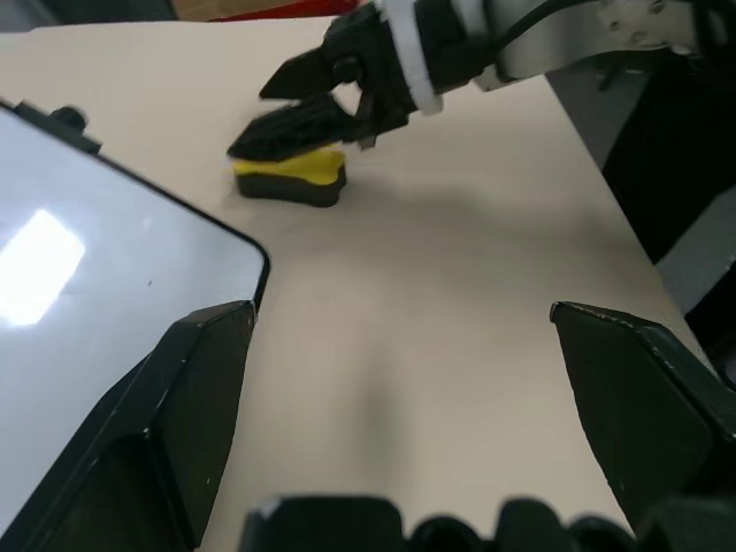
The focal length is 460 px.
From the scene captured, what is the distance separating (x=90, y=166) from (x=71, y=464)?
18.7 centimetres

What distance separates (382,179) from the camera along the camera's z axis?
1.021 feet

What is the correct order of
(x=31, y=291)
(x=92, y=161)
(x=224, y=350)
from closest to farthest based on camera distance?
(x=224, y=350), (x=31, y=291), (x=92, y=161)

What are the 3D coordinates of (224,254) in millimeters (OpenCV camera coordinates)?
(-71, -12, 224)

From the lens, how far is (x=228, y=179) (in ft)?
1.053

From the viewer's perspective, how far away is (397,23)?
0.218 meters

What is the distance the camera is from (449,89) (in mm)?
241

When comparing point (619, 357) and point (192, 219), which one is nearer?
point (619, 357)

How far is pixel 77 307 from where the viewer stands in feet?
0.550

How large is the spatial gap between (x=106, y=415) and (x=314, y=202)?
24.2 cm

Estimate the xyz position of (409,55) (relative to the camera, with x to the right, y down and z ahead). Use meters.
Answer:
(0.021, -0.111, 0.224)

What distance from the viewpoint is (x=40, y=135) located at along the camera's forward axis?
0.642ft

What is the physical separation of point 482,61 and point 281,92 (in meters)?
0.139

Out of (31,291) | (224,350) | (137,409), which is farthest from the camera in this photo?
(31,291)

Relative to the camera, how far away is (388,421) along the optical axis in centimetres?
19.8

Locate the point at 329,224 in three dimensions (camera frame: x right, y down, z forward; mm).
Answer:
(-24, -33, 283)

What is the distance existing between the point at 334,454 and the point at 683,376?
150 mm

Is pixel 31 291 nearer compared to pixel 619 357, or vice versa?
pixel 619 357

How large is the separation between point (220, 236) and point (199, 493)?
0.174 meters

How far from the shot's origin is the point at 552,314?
0.344 feet

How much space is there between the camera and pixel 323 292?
0.247m

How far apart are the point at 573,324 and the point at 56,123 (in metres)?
0.229

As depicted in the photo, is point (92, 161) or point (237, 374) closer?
point (237, 374)
